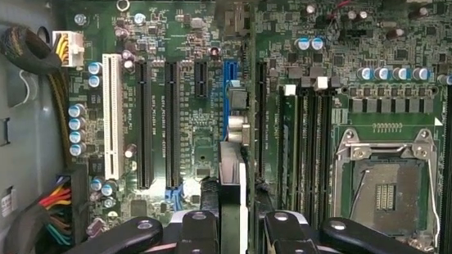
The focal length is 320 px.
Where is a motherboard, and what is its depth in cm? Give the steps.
Pixel: (348, 83)
Opposite edges: (71, 121), (446, 121)
Size in pixels = 446 - 71 = 375 px
Real size ≈ 27.0 cm
Distance from the camera = focal length * real size / size in pixels = 320 * 27.0 / 375 = 23.0 cm
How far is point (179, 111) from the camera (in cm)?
23.1
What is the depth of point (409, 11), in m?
0.23
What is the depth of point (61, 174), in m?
0.21
